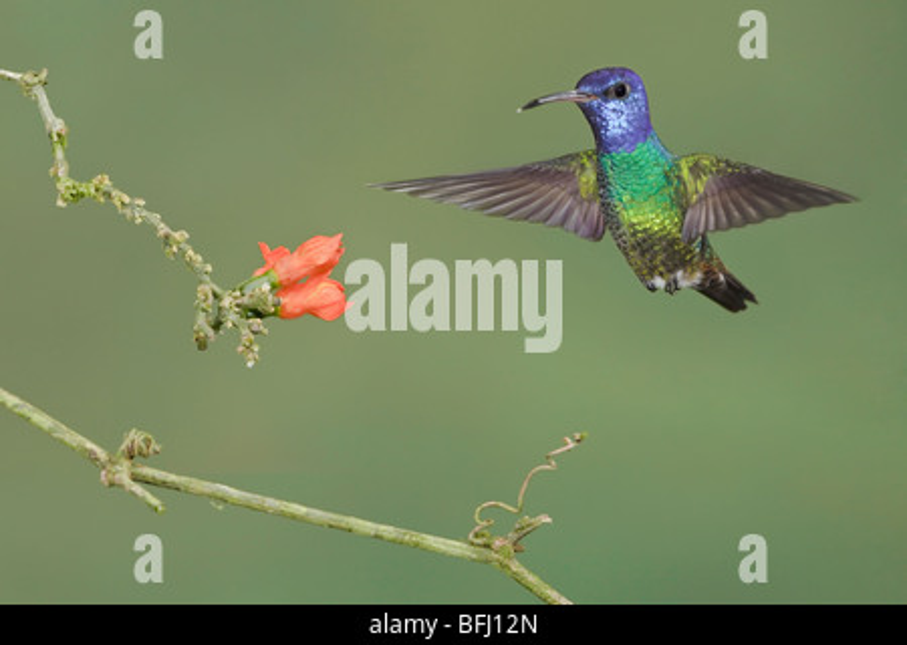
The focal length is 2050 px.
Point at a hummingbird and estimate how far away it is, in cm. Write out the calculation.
Position in the image: (635, 192)
Endpoints: (377, 184), (853, 200)
Apparent size = sqrt((853 - 377)^2 + (200 - 184)^2) = 476 px
Actual size: about 11.8 cm
Distance = focal length * actual size / apparent size = 2050 * 11.8 / 476 = 50.8 cm
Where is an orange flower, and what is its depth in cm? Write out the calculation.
Position in the image: (305, 279)
Endpoints: (258, 246), (345, 303)
Apparent size = sqrt((345 - 258)^2 + (303 - 246)^2) = 104 px
Actual size: about 2.2 cm
Distance = focal length * actual size / apparent size = 2050 * 2.2 / 104 = 43.4 cm
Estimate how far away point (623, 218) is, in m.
0.507
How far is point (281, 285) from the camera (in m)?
0.427
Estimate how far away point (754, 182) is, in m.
0.493
